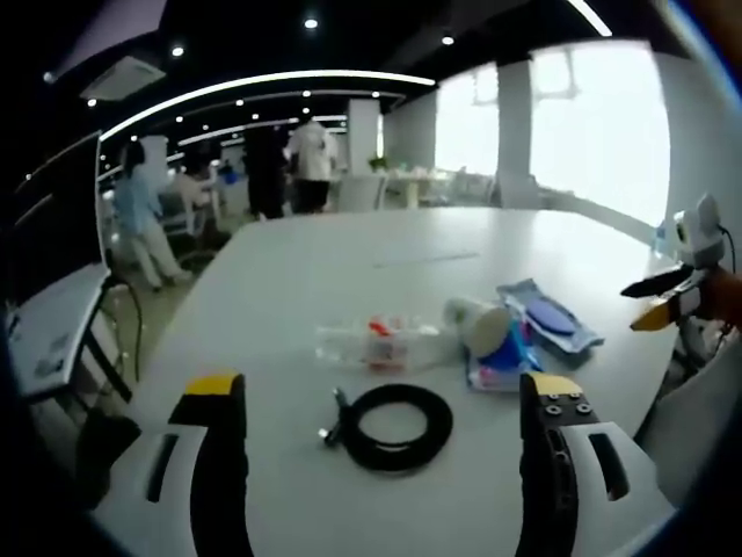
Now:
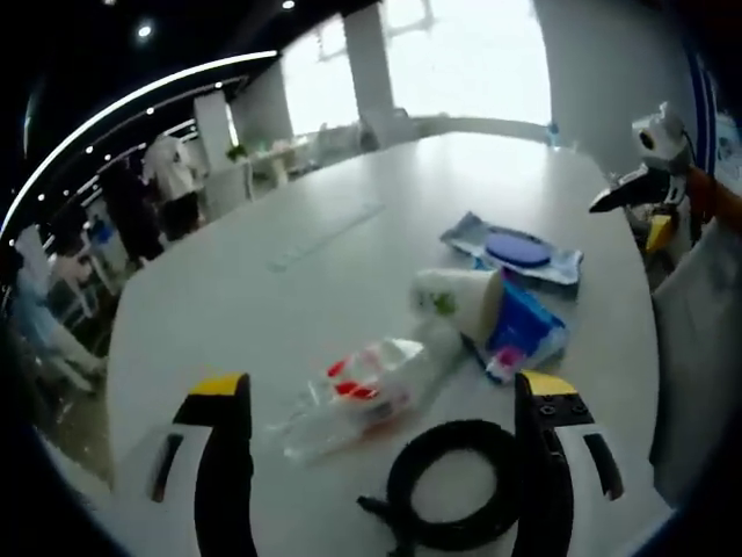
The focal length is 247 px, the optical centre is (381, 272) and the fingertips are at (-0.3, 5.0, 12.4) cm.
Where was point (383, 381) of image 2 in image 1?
[398, 333]
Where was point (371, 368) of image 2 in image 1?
[396, 325]
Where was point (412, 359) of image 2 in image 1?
[423, 334]
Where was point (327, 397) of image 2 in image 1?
[362, 328]
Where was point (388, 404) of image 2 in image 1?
[391, 348]
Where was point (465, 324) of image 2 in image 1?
[464, 331]
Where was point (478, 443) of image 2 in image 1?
[427, 409]
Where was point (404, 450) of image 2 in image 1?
[382, 386]
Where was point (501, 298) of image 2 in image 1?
[505, 337]
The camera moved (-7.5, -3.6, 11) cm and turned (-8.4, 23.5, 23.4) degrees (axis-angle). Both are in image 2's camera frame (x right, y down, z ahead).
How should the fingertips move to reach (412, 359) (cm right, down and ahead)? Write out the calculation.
Match in image 1: (423, 334)
Lens distortion: small
Corrected for the turn = (423, 334) rotated by (8.4, -23.5, -23.4) degrees = (337, 296)
Disparity in x = 337 - 412 = -75 px
Pixels from centre = 337 - 381 = -44 px
Depth = (focal length · move right - pixels from centre · move ahead) / disparity = (247 · (-7.5) - (-44) · 11) / (-75) = (-1852.5 - (-484)) / (-75) = -1368.5 / (-75) = 18.2 cm
Right of the camera ≈ 2.4 cm
Down from the camera ≈ 6.8 cm
Offset = (right, down, depth) - fingertips = (2.4, 6.8, 18.2) - (-0.3, 5.0, 12.4) = (2.7, 1.8, 5.8) cm
If I closed now, would that point be between the fingertips? no
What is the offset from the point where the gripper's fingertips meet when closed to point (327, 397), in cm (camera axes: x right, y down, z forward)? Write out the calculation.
Match in image 1: (362, 328)
Lens distortion: too large to triangulate
Depth by eye ≈ 14.9 cm
Right of the camera ≈ -3.6 cm
Down from the camera ≈ 8.5 cm
Offset = (right, down, depth) - fingertips = (-3.6, 8.5, 14.9) - (-0.3, 5.0, 12.4) = (-3.3, 3.5, 2.5) cm
If I closed now, would that point be between the fingertips? no
